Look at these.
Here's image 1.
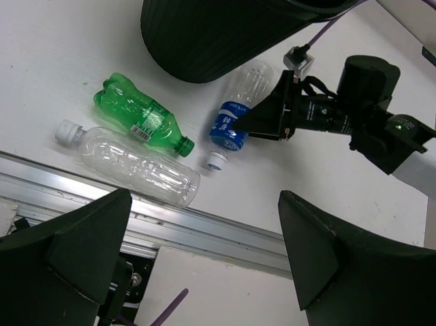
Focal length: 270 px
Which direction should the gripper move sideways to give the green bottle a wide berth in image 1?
Right.
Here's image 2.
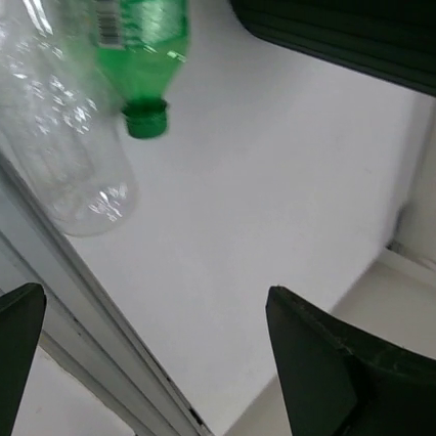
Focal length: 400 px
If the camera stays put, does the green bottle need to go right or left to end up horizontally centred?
Right.
